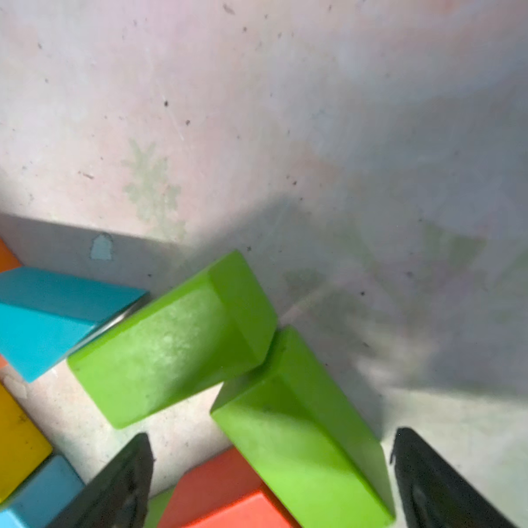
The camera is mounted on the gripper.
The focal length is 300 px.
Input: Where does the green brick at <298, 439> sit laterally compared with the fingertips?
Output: The left/right gap between the gripper fingers and the green brick at <298, 439> measures 10 mm right.
